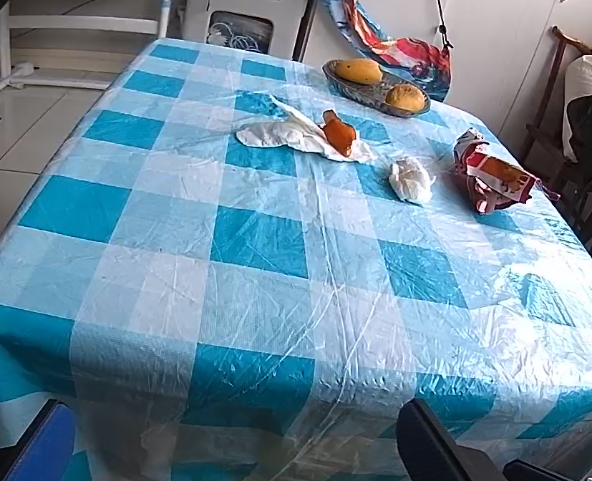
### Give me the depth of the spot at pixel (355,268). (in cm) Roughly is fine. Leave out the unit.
26

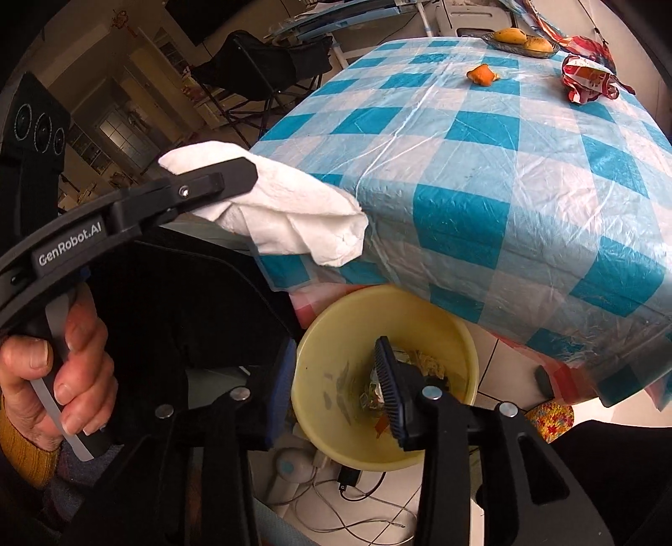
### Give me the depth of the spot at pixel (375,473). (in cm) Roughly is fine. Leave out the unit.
40

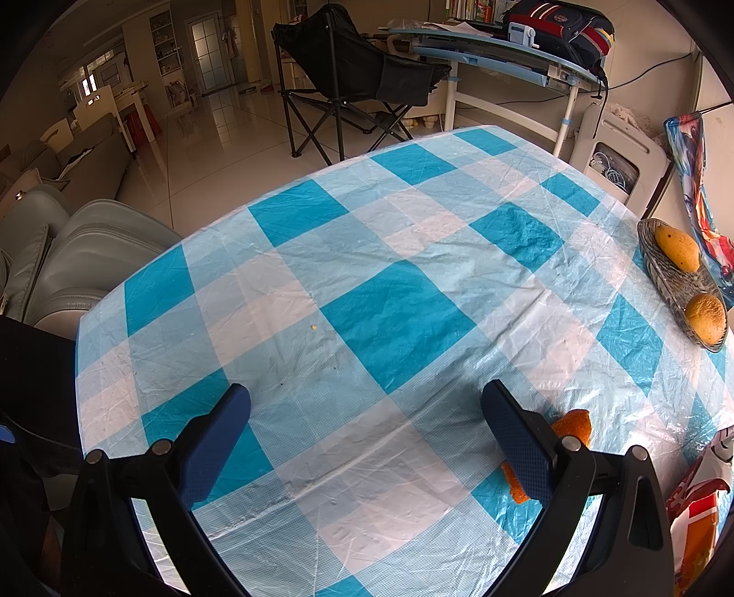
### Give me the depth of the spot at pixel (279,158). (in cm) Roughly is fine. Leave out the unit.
118

